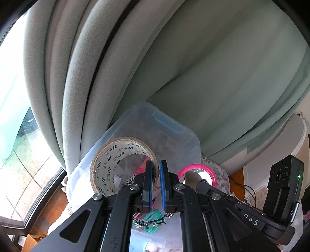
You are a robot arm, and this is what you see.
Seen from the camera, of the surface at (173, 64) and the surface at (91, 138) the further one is the surface at (173, 64).
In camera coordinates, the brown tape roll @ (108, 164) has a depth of 6.2 inches.
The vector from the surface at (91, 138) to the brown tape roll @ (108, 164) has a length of 2.7 inches.
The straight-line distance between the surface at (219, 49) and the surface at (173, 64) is 5.9 inches.
